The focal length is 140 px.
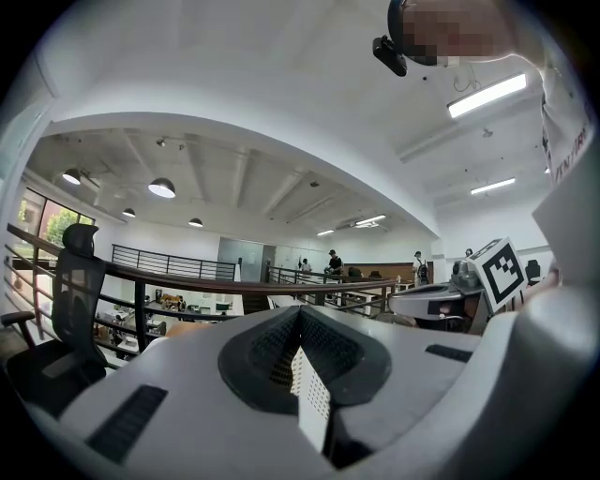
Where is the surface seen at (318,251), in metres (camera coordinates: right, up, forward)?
(0.903, -0.623, 6.253)

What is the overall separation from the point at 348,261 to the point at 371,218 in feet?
6.831

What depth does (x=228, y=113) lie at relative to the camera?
2.955ft

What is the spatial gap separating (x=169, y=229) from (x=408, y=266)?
9.533 metres

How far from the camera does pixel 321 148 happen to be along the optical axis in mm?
1322

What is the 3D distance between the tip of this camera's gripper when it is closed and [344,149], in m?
1.925

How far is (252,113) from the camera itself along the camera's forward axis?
101.7 centimetres

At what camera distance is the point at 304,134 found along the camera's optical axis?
125.6 centimetres

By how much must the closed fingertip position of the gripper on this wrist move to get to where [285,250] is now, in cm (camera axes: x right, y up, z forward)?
(-56.4, -52.0, 608.8)

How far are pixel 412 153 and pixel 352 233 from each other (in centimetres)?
409.1

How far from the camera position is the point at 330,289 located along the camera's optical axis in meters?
1.144

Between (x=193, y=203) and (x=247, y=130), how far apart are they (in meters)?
5.903

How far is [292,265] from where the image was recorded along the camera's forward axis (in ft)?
20.026

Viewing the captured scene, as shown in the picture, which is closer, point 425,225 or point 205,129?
point 205,129

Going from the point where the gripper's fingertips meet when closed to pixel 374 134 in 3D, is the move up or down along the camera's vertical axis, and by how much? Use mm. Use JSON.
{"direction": "up", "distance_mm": 1992}

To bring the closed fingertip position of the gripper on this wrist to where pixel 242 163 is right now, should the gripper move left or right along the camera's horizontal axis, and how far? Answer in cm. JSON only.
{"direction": "left", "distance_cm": 153.9}

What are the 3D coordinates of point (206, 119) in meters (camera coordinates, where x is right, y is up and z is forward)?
(-0.723, 0.940, 0.808)

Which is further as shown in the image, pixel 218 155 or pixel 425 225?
pixel 218 155

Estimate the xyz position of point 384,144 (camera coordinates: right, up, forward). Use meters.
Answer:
(1.716, 1.843, 2.247)

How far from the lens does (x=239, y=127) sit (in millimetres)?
934

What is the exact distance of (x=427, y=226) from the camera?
2.699 meters

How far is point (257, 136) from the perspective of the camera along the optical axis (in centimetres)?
102.7

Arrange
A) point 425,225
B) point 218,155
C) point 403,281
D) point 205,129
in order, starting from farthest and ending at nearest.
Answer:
point 403,281
point 218,155
point 425,225
point 205,129

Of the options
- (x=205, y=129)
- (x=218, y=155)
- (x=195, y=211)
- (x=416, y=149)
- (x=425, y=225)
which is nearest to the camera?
(x=205, y=129)

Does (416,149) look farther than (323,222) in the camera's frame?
No

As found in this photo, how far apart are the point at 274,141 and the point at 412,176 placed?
11.314 ft

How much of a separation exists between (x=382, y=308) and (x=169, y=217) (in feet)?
24.613
